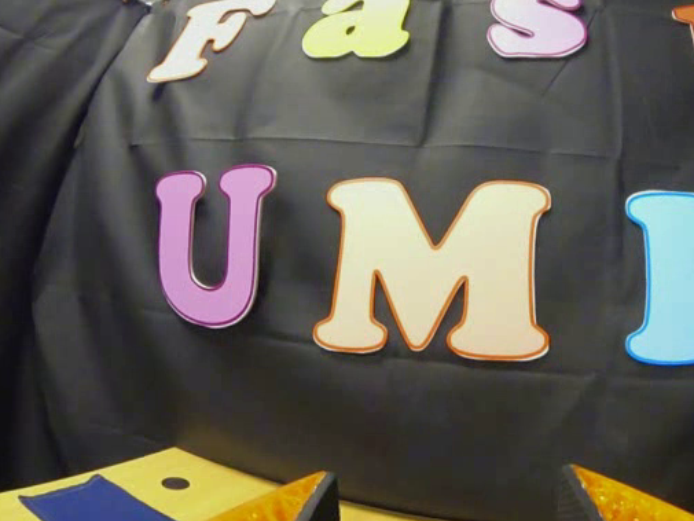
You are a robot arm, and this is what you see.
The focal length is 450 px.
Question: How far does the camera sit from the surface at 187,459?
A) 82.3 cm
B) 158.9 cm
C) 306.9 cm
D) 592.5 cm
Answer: A)

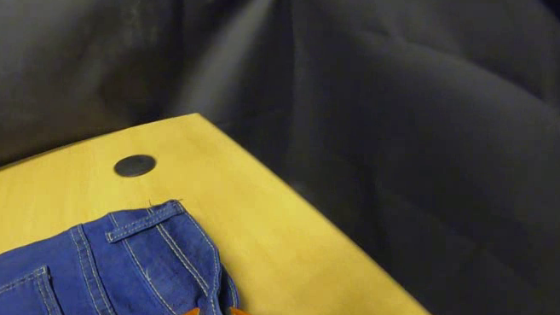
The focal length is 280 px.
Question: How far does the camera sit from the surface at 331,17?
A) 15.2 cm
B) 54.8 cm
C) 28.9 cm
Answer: B)

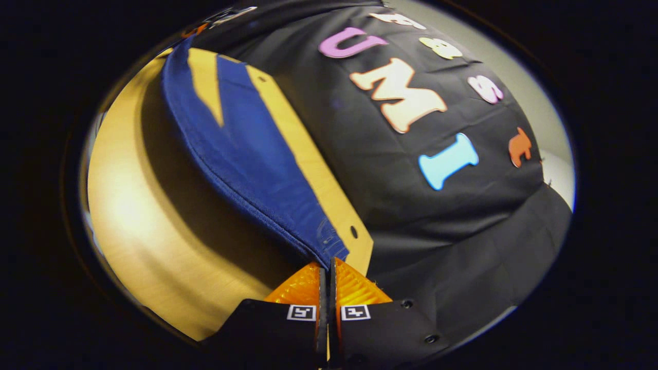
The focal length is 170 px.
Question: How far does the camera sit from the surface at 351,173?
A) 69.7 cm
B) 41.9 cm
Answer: A)

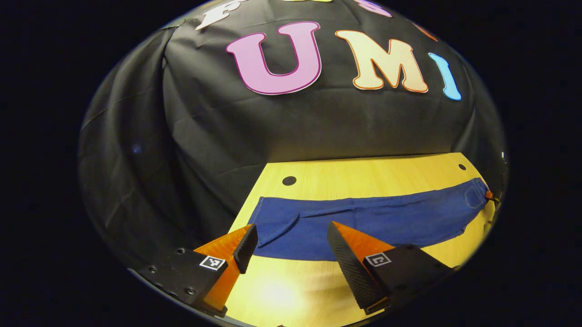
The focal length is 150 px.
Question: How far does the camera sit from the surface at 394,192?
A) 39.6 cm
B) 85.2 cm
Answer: A)

